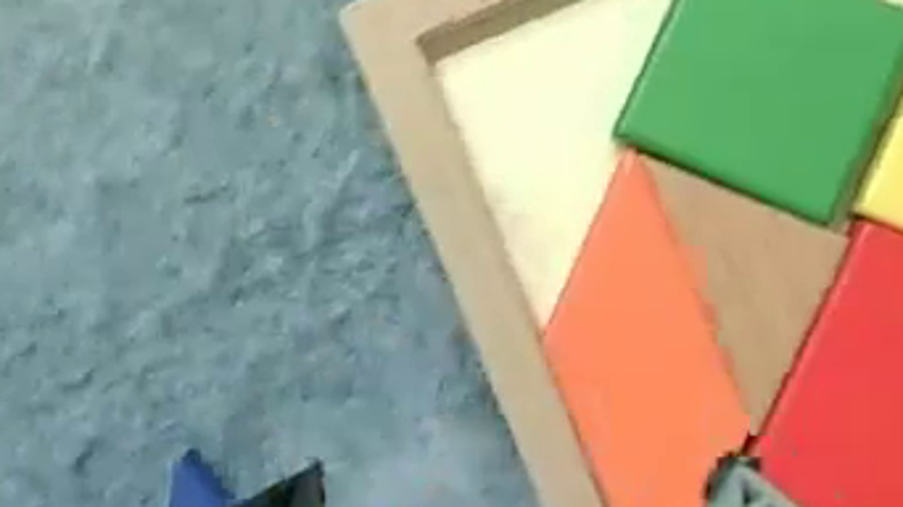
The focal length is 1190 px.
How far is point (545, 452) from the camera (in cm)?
19.1
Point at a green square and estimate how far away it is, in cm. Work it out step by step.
Position in the image: (767, 91)
Opposite edges: (659, 32), (879, 123)
Size in pixels = √((879 - 659)² + (123 - 32)²) = 238 px
True size ≈ 3.5 cm
Distance = focal length × true size / size in pixels = 1190 × 3.5 / 238 = 17.5 cm
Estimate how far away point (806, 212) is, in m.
0.182
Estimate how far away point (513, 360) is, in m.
0.191
